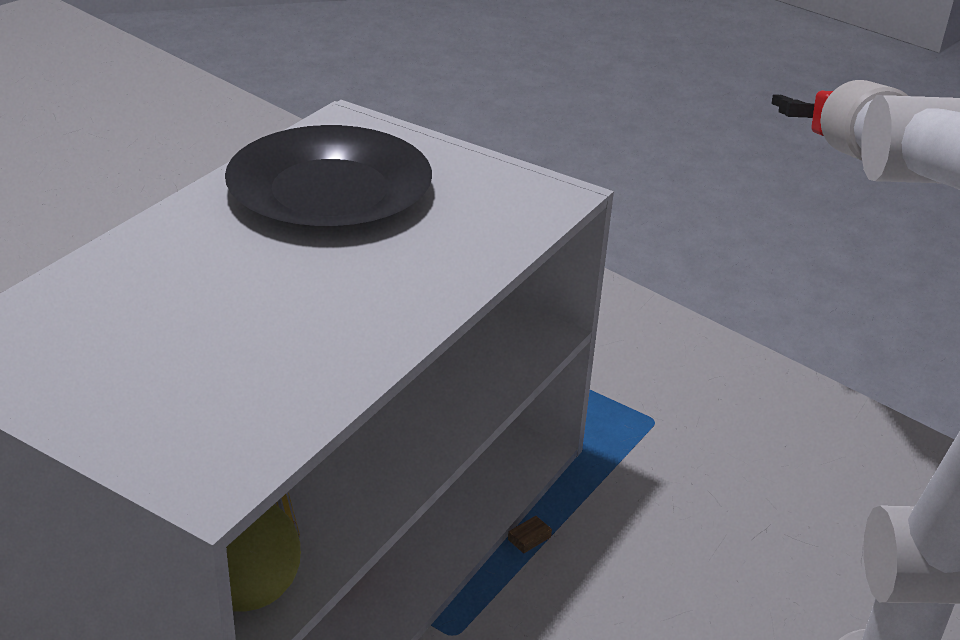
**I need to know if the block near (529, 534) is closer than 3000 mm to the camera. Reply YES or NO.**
YES

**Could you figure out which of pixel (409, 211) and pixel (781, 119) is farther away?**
pixel (781, 119)

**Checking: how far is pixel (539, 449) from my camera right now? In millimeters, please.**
1185 mm

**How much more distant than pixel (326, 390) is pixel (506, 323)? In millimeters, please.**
304 mm

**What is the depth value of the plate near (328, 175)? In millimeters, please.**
1027 mm

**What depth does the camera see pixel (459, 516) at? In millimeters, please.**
1108 mm

